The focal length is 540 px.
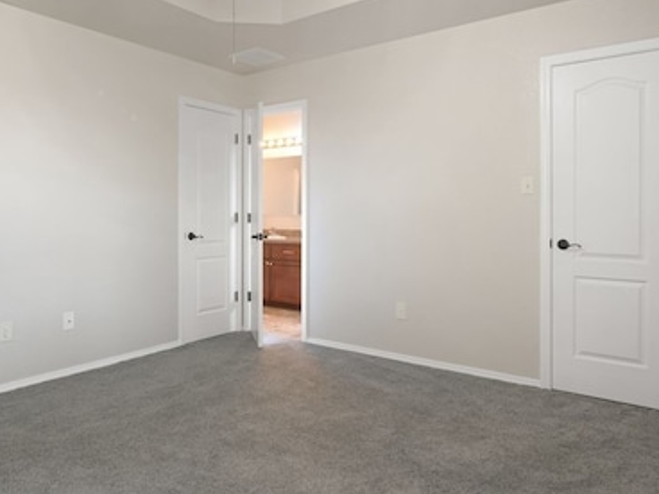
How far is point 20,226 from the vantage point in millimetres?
3361

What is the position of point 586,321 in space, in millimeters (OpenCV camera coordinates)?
(1577, 450, 3517)

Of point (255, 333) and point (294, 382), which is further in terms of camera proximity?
point (255, 333)

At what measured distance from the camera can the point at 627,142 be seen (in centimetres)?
332

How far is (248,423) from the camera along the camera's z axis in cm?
293

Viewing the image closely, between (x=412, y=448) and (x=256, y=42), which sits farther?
(x=256, y=42)

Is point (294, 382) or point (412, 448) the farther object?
point (294, 382)

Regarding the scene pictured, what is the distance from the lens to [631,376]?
3.40m

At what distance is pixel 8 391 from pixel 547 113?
3881 mm

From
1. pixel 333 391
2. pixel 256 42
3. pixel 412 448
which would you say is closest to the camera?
pixel 412 448

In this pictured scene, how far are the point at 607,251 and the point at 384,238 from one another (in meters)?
1.53

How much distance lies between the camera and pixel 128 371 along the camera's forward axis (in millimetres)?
3792

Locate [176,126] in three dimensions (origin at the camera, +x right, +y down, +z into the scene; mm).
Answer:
(-1307, -1031, 4413)

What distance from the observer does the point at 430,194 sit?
4.05m

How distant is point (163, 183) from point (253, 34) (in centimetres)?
140

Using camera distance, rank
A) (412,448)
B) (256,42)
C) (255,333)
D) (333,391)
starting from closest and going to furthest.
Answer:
(412,448), (333,391), (256,42), (255,333)

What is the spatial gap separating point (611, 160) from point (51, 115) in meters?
3.62

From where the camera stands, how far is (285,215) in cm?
712

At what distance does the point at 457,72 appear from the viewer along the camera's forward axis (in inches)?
153

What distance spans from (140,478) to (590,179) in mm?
3018

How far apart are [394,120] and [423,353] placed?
179 cm

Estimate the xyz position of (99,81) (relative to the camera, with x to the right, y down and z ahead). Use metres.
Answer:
(-1.71, -1.23, 3.80)

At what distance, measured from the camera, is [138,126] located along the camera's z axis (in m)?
4.11
